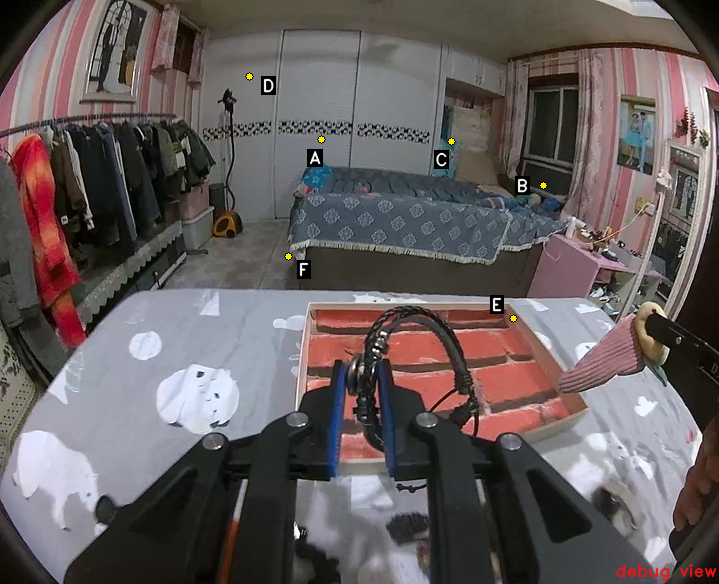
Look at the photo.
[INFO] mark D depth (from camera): 7.6 feet
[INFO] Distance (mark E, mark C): 11.3 feet
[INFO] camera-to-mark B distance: 8.2 feet
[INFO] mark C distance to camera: 10.0 feet
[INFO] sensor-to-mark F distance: 7.9 feet
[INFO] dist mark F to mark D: 7.6 feet
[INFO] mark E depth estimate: 1.3 feet
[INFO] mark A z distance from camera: 9.5 feet
